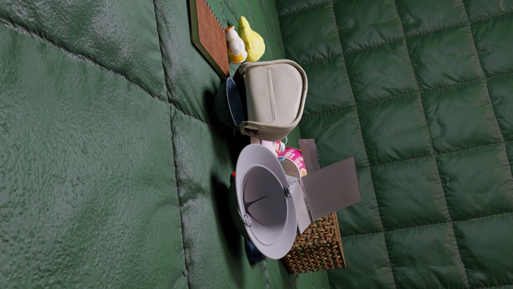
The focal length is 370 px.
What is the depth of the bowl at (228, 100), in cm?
90.3
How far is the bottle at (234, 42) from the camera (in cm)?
112.4
